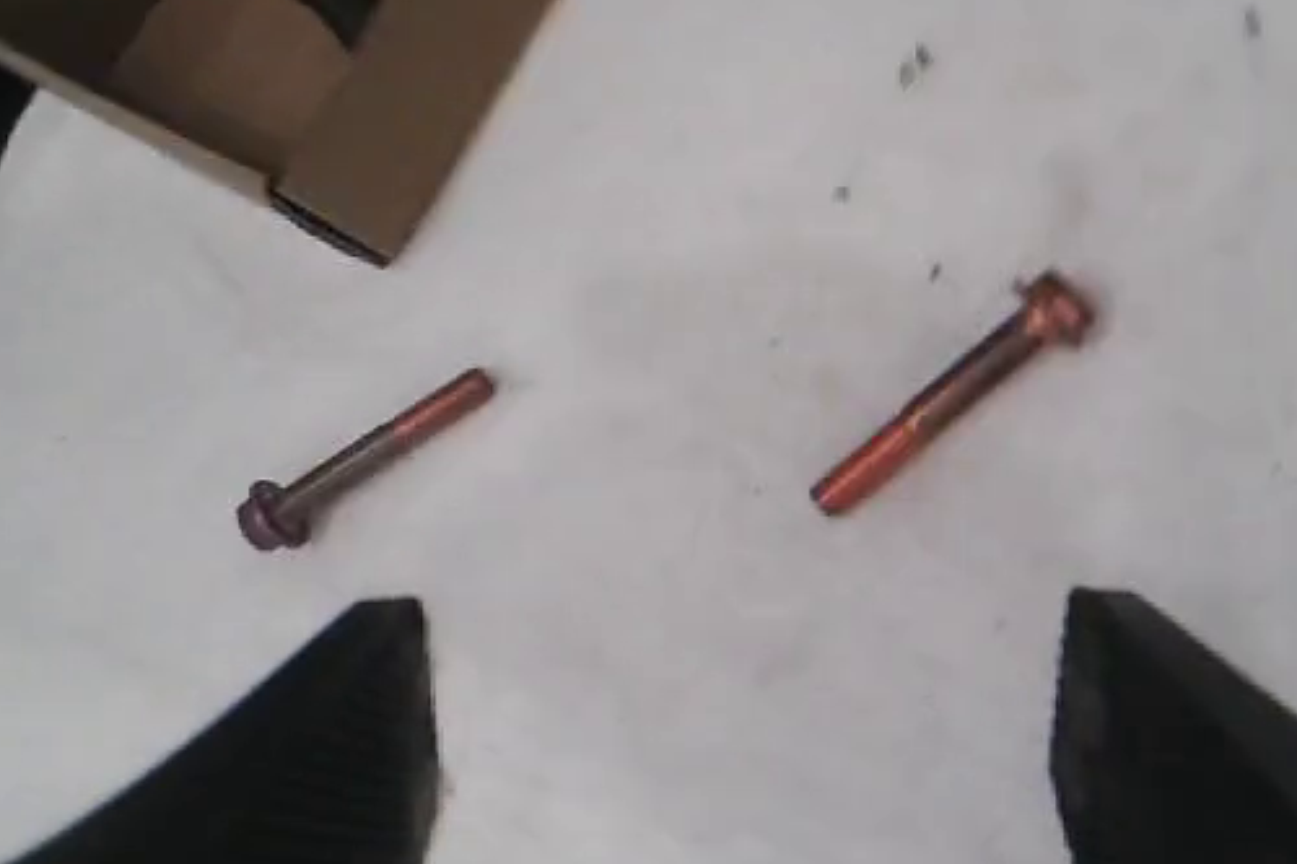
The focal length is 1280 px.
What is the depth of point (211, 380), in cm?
35.6
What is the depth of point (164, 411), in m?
0.358
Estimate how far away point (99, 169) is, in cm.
39.5
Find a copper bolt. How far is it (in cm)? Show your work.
Pixel: (1057, 315)
Endpoints: (836, 468), (1077, 293)
Apparent size = √((1077 − 836)² + (468 − 293)²) = 298 px
Physical size ≈ 6.5 cm
Distance = focal length × physical size / apparent size = 1280 × 6.5 / 298 = 27.9 cm
